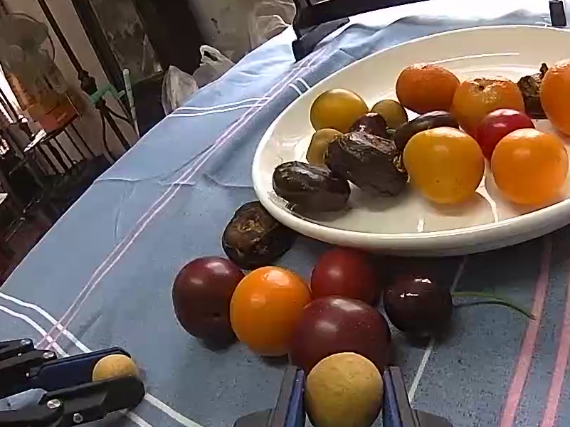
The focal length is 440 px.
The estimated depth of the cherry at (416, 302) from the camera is 0.16 metres.
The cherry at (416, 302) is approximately 0.03 metres in width.
